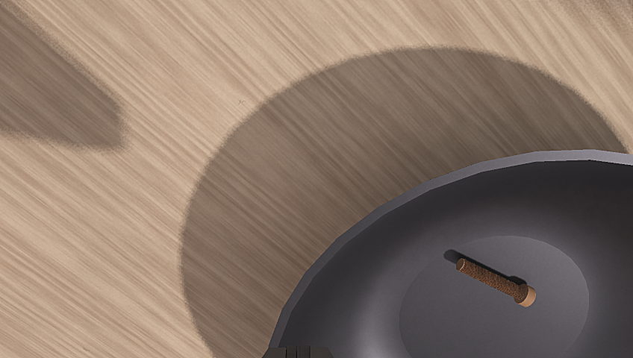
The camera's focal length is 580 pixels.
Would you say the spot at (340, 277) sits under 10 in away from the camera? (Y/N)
Y
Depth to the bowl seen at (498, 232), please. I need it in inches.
8 in
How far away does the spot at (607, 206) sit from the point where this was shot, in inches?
8 in
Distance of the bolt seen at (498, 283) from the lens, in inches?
8 in
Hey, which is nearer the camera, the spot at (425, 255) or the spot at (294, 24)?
the spot at (294, 24)
